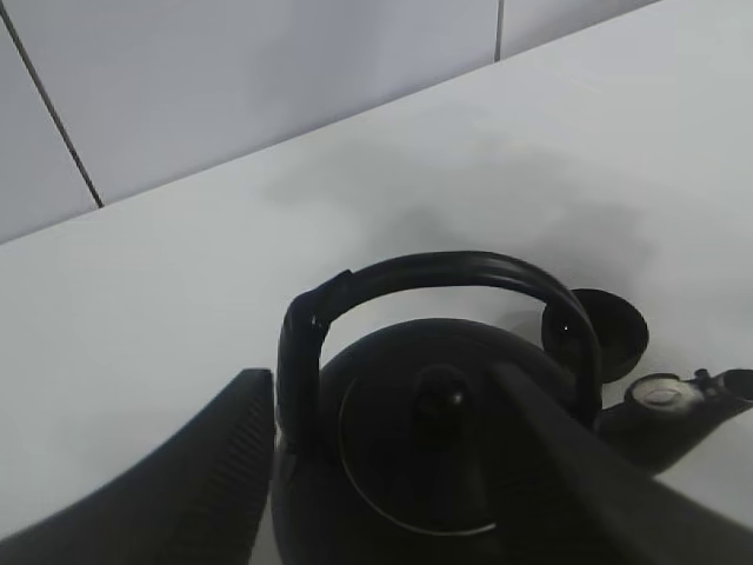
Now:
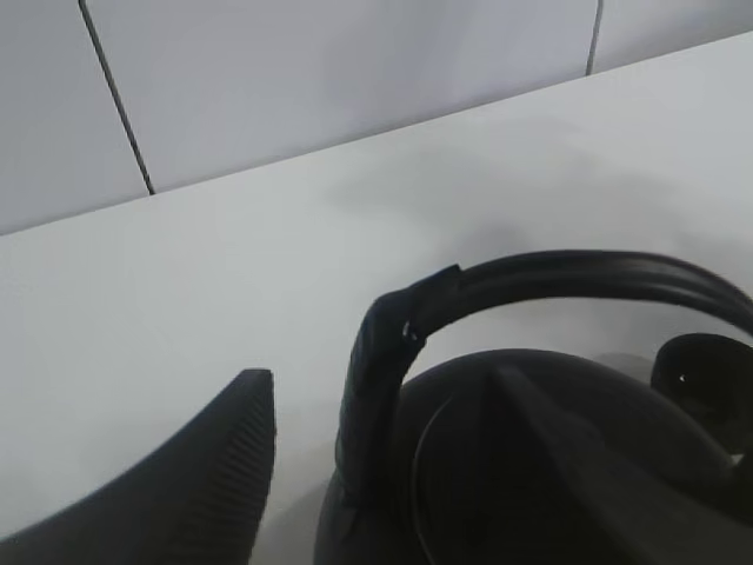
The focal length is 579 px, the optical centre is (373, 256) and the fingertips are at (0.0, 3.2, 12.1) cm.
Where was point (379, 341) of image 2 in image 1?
[296, 330]
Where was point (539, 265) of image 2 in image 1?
[404, 265]
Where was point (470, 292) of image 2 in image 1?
[356, 289]
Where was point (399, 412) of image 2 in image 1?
[321, 380]
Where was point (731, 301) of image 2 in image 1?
[546, 287]
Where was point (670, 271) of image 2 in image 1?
[503, 265]
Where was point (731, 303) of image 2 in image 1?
[546, 288]
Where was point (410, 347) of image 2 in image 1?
[318, 332]
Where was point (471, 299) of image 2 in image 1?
[358, 294]
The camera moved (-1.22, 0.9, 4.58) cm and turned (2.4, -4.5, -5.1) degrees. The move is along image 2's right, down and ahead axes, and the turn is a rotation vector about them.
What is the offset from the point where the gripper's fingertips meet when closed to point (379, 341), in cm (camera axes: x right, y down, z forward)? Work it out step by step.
Match in image 1: (296, 330)
Lens distortion: small
Without the rotation = (296, 330) rotated by (-2.4, 4.5, 5.1) degrees = (334, 349)
Parallax in x = 334 − 379 = -45 px
Pixels from centre = 334 − 373 = -39 px
Depth = (focal length × move right − pixels from centre × move ahead) / parallax = (579 × (-1.22) − (-39) × 4.58) / (-45) = (-706.38 − (-178.62)) / (-45) = -527.76 / (-45) = 11.7 cm
Right of the camera = (x − centre x) × depth / focal length = (379 − 373) × 11.7 / 579 = 0.1 cm
Down from the camera = (y − centre y) × depth / focal length = (341 − 256) × 11.7 / 579 = 1.7 cm
Offset = (right, down, depth) − fingertips = (0.1, 1.7, 11.7) − (0.0, 3.2, 12.1) = (0.1, -1.5, -0.4) cm
Between the fingers? maybe
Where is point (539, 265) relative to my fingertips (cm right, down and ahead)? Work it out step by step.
Match in image 1: (404, 265)
Lens distortion: small
Without the rotation = (404, 265) rotated by (-2.4, 4.5, 5.1) degrees = (448, 294)
Parallax in x = 448 − 539 = -91 px
Pixels from centre = 448 − 373 = 75 px
Depth = (focal length × move right − pixels from centre × move ahead) / parallax = (579 × (-1.22) − 75 × 4.58) / (-91) = (-706.38 − 343.5) / (-91) = -1049.88 / (-91) = 11.5 cm
Right of the camera = (x − centre x) × depth / focal length = (539 − 373) × 11.5 / 579 = 3.3 cm
Down from the camera = (y − centre y) × depth / focal length = (265 − 256) × 11.5 / 579 = 0.2 cm
Offset = (right, down, depth) − fingertips = (3.3, 0.2, 11.5) − (0.0, 3.2, 12.1) = (3.3, -3.0, -0.6) cm
Between the fingers? no
